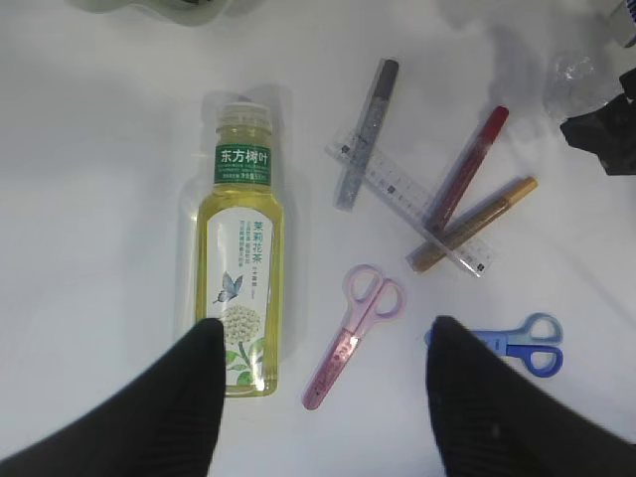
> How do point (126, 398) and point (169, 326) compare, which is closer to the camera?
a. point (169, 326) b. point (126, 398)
b
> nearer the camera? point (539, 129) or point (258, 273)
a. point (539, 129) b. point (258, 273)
b
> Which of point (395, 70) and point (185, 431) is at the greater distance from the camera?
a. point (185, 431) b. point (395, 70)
b
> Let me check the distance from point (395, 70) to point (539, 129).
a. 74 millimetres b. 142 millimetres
b
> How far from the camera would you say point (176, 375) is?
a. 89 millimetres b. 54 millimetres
a
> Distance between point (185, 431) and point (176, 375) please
10 millimetres.
